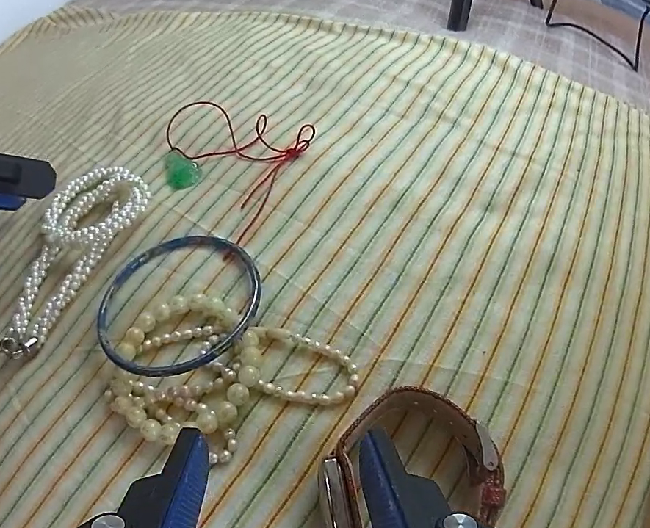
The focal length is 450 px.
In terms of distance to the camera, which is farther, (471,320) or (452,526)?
(471,320)

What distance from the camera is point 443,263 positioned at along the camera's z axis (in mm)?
181

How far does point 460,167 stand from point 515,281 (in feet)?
0.227

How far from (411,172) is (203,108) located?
133 mm

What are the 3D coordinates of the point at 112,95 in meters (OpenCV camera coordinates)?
(-0.146, -0.125, 0.281)

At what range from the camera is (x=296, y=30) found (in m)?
0.318

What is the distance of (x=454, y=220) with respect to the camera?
0.641ft

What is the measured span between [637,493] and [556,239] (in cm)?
11.3

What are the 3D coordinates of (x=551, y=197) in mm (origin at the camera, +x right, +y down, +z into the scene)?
(112, -35, 202)

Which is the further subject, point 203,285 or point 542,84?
point 542,84

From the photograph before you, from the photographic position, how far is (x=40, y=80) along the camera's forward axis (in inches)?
12.50

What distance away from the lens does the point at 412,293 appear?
174mm

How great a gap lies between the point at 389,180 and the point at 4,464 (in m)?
0.214

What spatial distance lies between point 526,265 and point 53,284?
0.713ft

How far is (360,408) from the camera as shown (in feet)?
0.492

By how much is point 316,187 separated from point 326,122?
0.178 feet

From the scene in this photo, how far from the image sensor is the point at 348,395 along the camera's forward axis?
0.498ft

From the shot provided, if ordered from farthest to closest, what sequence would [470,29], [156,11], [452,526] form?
[156,11], [470,29], [452,526]

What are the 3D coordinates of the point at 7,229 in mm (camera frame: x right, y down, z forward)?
(-182, -26, 216)

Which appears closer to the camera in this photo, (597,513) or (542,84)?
(597,513)

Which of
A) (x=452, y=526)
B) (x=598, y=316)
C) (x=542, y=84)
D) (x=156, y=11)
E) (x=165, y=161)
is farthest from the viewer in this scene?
(x=156, y=11)

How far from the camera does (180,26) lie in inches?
13.50

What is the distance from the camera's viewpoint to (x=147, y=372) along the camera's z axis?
0.148 meters
